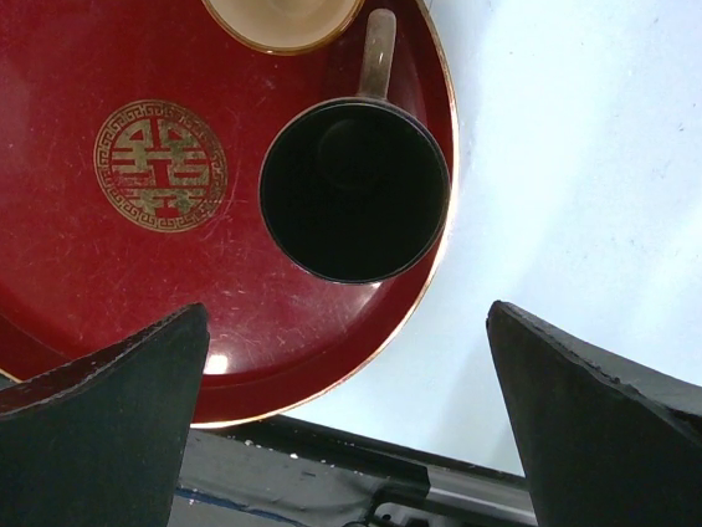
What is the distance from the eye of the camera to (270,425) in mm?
330

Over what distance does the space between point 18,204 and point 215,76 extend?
5.16 inches

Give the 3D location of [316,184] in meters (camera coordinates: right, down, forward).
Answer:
(-0.017, -0.038, 0.228)

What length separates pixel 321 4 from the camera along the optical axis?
0.590ft

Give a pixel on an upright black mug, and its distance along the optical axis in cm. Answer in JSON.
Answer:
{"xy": [354, 190], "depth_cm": 24.0}

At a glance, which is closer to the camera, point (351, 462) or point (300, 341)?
point (300, 341)

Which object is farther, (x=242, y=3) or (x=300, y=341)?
(x=300, y=341)

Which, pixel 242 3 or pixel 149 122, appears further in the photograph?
pixel 149 122

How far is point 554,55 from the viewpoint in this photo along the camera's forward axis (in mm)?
232

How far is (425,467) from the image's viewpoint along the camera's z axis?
33.9cm

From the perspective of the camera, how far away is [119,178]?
0.253 meters

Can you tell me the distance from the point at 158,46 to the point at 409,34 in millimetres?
119

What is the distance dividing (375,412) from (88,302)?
0.188 meters

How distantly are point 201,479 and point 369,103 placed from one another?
29.2cm

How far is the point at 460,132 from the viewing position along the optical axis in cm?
24.6

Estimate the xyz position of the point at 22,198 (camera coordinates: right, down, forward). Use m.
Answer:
(-0.177, -0.035, 0.257)

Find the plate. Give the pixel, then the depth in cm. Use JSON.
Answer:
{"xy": [60, 242], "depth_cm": 26.7}

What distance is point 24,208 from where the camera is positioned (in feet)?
0.851

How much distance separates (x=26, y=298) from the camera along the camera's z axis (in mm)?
281
